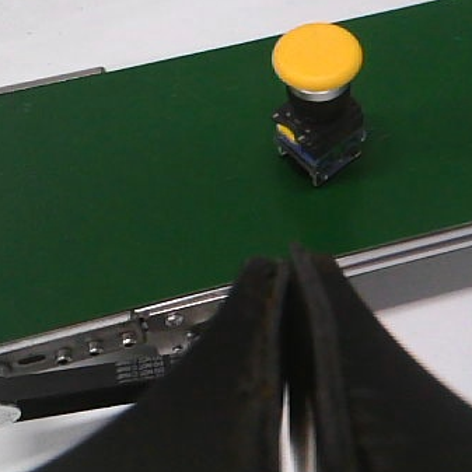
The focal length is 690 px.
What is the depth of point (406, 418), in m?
0.069
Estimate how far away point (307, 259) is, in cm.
11.4
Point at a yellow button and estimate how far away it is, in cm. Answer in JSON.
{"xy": [318, 56], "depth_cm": 28.5}
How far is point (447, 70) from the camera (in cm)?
37.7
